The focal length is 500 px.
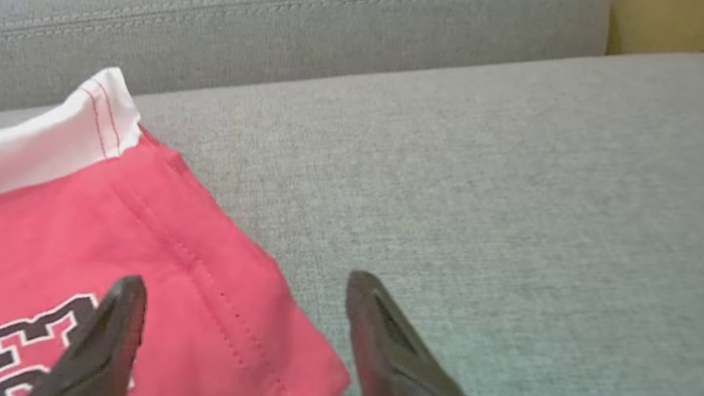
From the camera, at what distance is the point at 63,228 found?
0.135 m

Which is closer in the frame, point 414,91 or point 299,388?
point 299,388

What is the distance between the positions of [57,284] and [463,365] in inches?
4.24

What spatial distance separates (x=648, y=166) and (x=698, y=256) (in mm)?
38

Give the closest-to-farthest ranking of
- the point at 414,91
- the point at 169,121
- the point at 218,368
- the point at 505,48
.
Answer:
1. the point at 218,368
2. the point at 169,121
3. the point at 414,91
4. the point at 505,48

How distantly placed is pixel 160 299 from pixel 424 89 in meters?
0.146

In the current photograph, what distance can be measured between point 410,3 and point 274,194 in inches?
8.35

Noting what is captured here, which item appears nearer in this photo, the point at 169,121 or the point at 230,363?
the point at 230,363

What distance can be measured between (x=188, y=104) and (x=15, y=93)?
0.640 feet

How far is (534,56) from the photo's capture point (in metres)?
0.359

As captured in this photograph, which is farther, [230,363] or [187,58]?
[187,58]

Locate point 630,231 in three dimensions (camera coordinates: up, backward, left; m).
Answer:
(-0.011, -0.165, -0.080)

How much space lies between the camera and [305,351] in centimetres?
10.9

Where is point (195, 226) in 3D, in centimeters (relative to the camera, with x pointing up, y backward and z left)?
(-0.7, -12.6, 4.1)

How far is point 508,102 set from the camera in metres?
0.213

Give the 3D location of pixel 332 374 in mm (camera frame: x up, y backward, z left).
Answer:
(-38, -107, 4)

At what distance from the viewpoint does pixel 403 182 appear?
0.172m

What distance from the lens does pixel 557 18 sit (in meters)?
0.360

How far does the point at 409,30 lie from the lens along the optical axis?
33.4 centimetres

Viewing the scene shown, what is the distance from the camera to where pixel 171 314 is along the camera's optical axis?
0.365 feet

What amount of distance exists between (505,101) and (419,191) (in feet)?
0.218

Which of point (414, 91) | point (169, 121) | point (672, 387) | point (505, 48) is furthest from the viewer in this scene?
point (505, 48)

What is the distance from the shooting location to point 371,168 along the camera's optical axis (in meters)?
0.177
